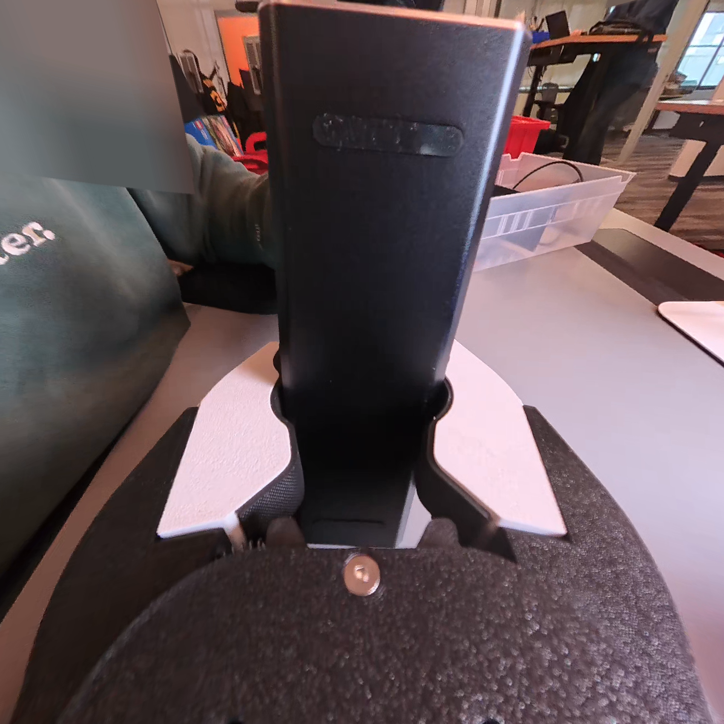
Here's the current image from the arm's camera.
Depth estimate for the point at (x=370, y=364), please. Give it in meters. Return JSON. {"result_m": 0.084}
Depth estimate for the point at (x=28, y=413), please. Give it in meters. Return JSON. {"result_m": 0.184}
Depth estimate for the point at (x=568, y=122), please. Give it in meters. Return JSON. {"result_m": 2.872}
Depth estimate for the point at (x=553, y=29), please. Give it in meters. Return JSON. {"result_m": 2.591}
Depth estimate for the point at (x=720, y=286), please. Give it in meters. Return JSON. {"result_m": 0.401}
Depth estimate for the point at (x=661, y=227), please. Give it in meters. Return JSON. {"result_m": 1.938}
